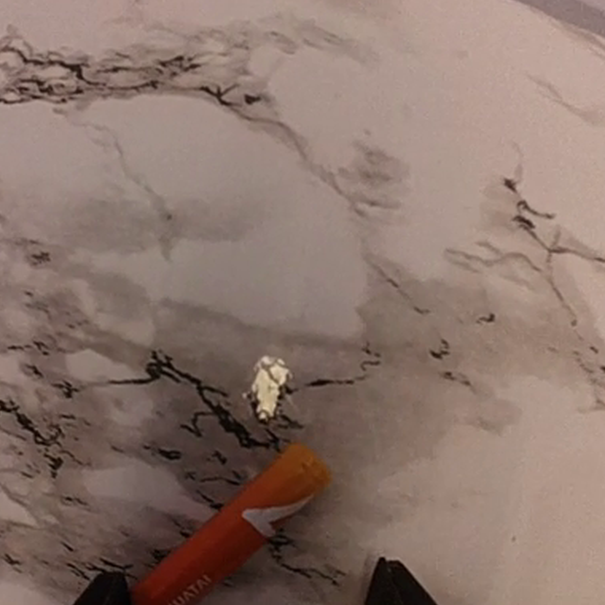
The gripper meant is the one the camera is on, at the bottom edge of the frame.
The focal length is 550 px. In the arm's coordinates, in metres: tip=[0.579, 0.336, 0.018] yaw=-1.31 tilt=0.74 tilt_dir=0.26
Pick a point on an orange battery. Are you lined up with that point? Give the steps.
Orange battery: at (241, 527)
Going straight down, the gripper lands at: (249, 588)
Offset right in the image ~ -0.001 m
Offset up in the image ~ 0.013 m
Image right, in the arm's axes = (cos(yaw), sin(yaw)) = (cos(-1.31), sin(-1.31)) = (0.258, -0.966)
Image up, in the arm's axes = (-sin(yaw), cos(yaw)) = (0.966, 0.258)
Move = offset right * image right + offset up * image up = -0.001 * (0.258, -0.966) + 0.013 * (0.966, 0.258) = (0.012, 0.004) m
New position = tip + move = (0.579, 0.336) + (0.012, 0.004) = (0.591, 0.340) m
Distance to move = sqrt(0.012**2 + 0.004**2) = 0.013 m
Lined up (within 0.02 m)? 0.013 < 0.02, so yes
